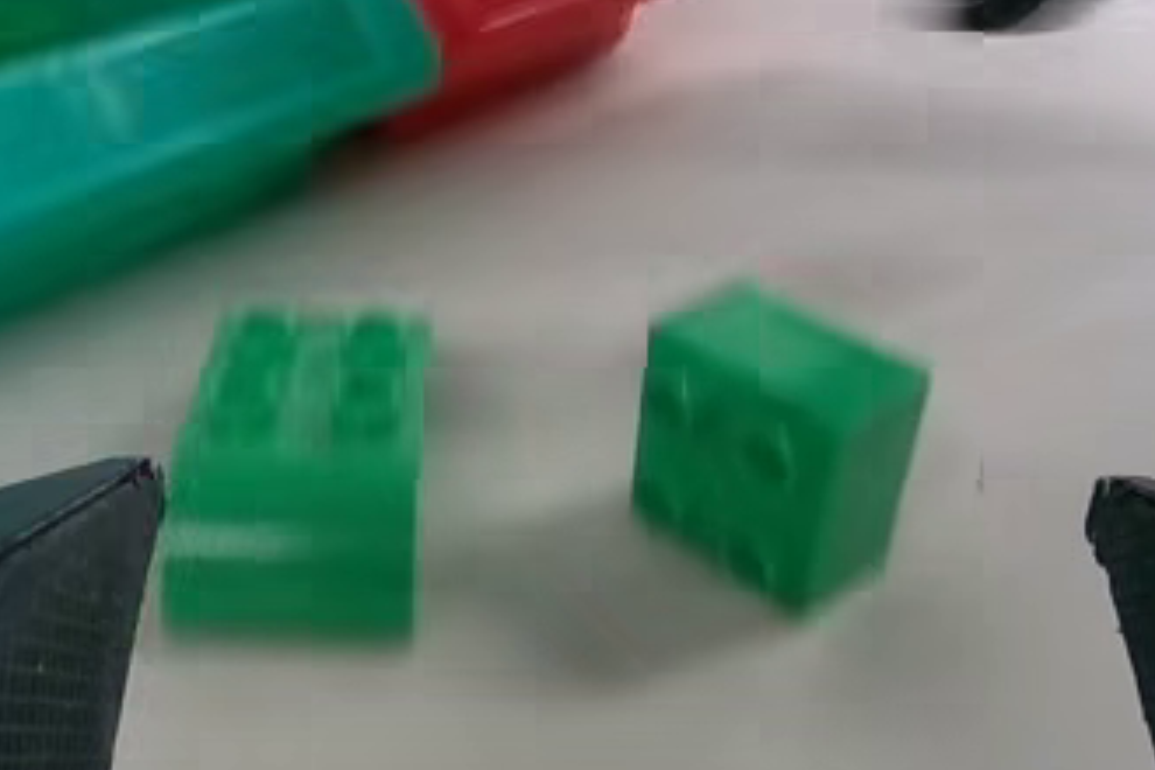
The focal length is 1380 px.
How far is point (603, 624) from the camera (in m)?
0.18
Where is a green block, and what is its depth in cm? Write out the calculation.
Pixel: (782, 421)
Edges: (645, 387), (897, 508)
Size in the image = sqrt((897 - 645)^2 + (508 - 387)^2) = 280 px
Physical size ≈ 3.7 cm
Depth = focal length * physical size / size in the image = 1380 * 3.7 / 280 = 18.2 cm
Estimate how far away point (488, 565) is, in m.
0.19
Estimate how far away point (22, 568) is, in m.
0.08
